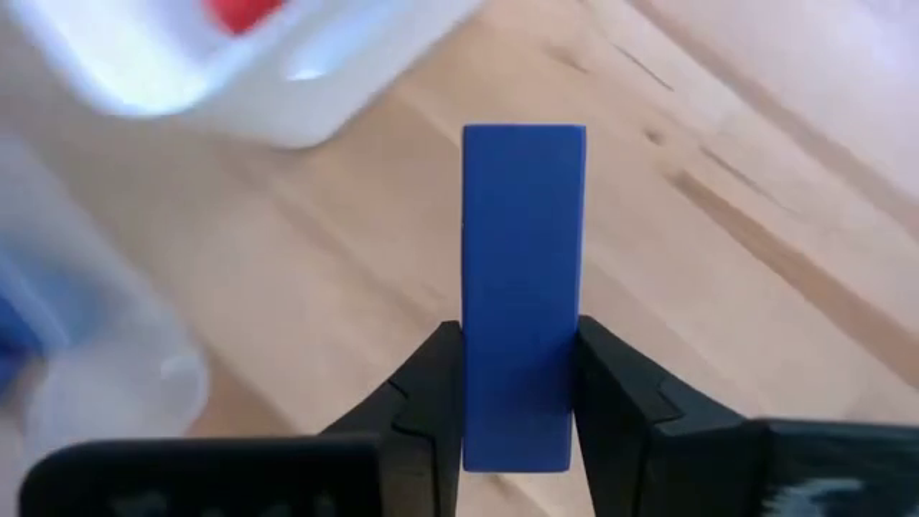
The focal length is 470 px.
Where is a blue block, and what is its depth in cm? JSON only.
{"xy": [521, 158], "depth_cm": 9.3}
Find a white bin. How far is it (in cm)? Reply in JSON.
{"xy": [269, 85], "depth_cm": 13.1}
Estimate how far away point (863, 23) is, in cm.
18.3
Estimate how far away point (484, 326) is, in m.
0.10
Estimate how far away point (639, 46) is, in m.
0.19
